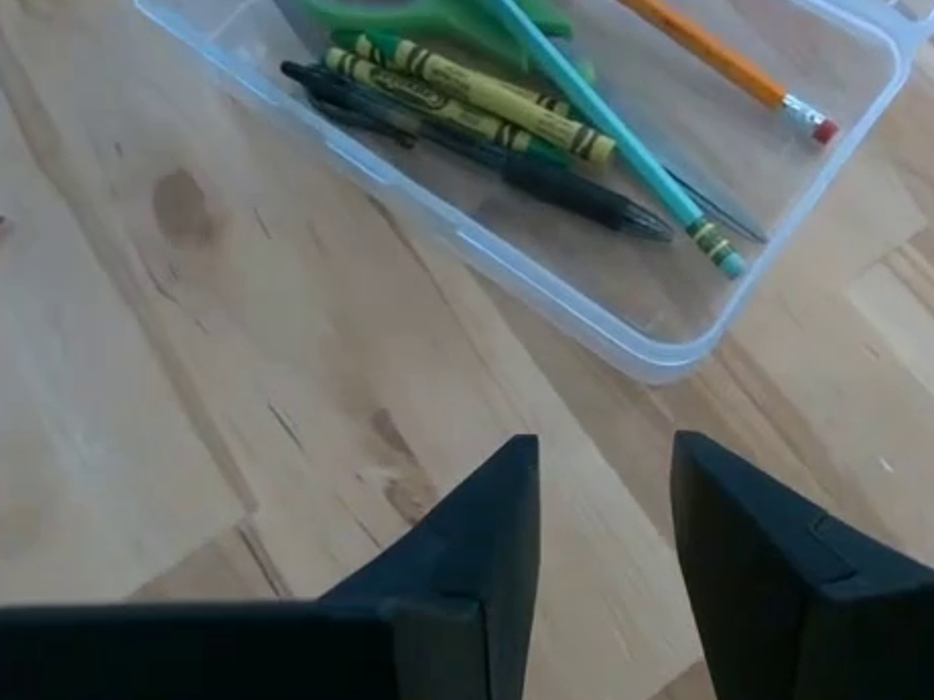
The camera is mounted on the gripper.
To keep the green-handled scissors at 443,13 from colliding with the orange pencil at 742,72, which sideways direction in the image should it not be moved, left or right? Right.
Looking from the camera, on which side of the orange pencil at 742,72 would you find the green-handled scissors at 443,13, right or left? Left.
